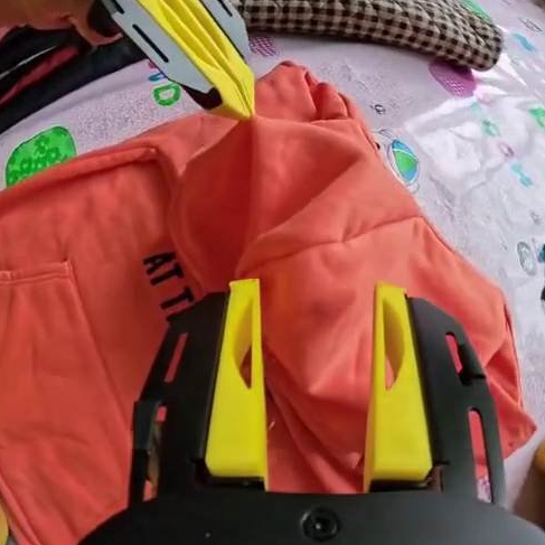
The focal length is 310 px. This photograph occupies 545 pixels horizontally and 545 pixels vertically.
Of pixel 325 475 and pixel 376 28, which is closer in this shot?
pixel 325 475

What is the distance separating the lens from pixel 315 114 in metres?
0.378

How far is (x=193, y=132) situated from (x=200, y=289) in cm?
19.8

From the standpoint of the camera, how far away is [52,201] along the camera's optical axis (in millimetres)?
358

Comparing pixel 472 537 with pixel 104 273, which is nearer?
pixel 472 537

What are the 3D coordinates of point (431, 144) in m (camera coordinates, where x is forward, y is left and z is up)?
(0.423, -0.242, 0.201)

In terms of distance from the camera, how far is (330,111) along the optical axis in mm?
362

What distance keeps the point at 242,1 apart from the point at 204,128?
29.6cm

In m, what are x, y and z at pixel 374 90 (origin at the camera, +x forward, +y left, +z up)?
(0.455, -0.163, 0.308)

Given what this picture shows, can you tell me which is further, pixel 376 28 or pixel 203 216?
pixel 376 28

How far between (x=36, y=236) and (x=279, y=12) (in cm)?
51.4

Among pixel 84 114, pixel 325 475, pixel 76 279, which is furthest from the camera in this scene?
pixel 84 114

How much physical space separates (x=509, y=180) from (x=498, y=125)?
0.135 meters

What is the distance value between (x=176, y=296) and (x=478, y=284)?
0.324 meters

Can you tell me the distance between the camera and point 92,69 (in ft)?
1.450

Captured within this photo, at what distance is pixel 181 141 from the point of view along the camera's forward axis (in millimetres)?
367

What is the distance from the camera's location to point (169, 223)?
0.328 m

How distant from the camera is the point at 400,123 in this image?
1.420 feet

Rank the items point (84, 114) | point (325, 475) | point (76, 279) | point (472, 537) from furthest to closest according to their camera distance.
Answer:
1. point (84, 114)
2. point (76, 279)
3. point (325, 475)
4. point (472, 537)

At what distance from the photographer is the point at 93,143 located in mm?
397

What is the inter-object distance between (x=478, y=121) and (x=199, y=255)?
0.532 metres

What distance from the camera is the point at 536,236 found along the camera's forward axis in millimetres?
379

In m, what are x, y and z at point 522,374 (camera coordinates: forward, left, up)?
(0.315, -0.326, -0.136)
